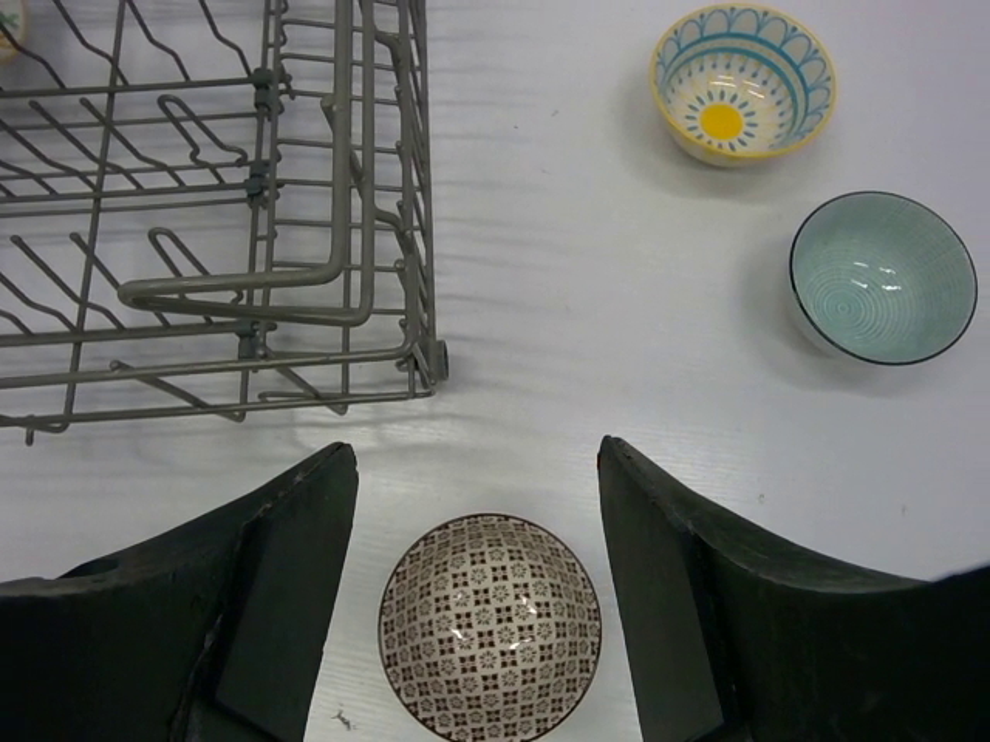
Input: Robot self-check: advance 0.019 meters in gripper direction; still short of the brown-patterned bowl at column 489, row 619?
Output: yes
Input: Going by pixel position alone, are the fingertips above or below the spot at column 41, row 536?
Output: above
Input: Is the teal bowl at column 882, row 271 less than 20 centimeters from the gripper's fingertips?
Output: no
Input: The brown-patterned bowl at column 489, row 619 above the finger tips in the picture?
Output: no
